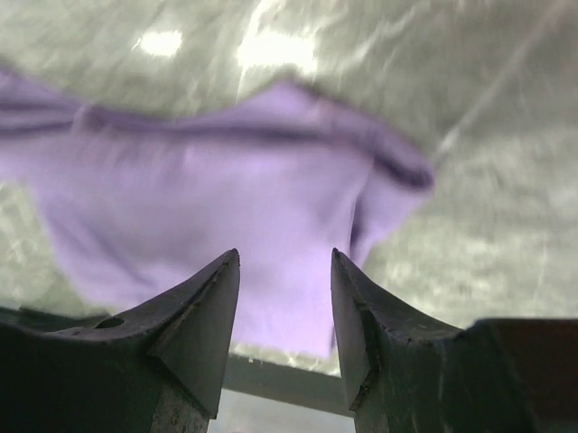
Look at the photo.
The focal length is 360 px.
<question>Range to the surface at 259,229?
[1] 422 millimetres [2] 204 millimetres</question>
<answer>[2]</answer>
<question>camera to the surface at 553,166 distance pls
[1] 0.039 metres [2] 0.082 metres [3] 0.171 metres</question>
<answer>[3]</answer>
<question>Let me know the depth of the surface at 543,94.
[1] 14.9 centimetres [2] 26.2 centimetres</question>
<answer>[1]</answer>
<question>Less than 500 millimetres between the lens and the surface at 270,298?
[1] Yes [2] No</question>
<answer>[1]</answer>
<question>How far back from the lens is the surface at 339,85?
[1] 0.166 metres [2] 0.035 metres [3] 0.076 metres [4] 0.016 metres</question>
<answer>[1]</answer>
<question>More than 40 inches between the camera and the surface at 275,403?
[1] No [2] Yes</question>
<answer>[1]</answer>
